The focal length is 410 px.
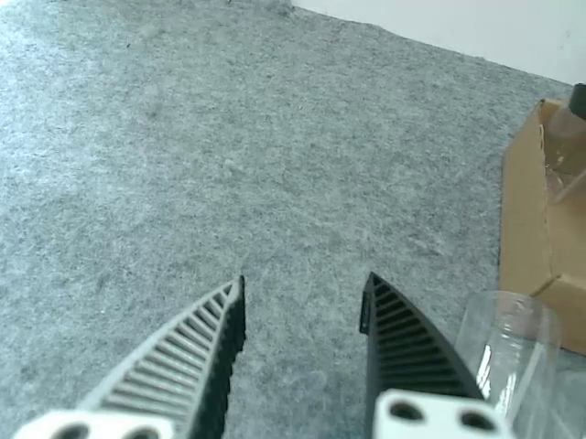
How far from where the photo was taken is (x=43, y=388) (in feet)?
0.589

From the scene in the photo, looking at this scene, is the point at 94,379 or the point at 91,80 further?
the point at 91,80

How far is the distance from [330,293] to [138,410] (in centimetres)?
14.8

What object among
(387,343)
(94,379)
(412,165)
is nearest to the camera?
(387,343)

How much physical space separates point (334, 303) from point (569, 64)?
381 millimetres

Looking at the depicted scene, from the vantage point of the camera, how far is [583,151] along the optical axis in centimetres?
28.1

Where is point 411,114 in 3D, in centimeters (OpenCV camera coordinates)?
(9.3, -8.8, 32.4)

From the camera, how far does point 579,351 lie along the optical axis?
0.213m

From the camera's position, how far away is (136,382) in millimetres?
86

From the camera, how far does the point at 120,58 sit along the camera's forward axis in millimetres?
312

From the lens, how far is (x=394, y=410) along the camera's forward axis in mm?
78

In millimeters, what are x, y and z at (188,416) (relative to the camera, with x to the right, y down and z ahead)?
(-20, 36, 79)

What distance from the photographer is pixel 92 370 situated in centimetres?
18.5

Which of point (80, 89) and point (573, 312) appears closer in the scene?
point (573, 312)

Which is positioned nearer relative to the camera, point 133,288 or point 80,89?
point 133,288

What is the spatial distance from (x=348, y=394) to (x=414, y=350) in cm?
10.3

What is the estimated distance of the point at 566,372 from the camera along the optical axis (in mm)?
197

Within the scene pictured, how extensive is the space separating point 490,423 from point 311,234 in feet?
0.555

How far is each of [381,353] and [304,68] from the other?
0.286 metres

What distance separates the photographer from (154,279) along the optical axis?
0.211 meters

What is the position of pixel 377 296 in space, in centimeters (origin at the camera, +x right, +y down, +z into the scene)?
(2.5, 2.1, 12.1)

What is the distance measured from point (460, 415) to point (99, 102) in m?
0.287

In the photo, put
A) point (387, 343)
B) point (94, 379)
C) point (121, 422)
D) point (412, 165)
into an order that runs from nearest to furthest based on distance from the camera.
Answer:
point (121, 422) < point (387, 343) < point (94, 379) < point (412, 165)
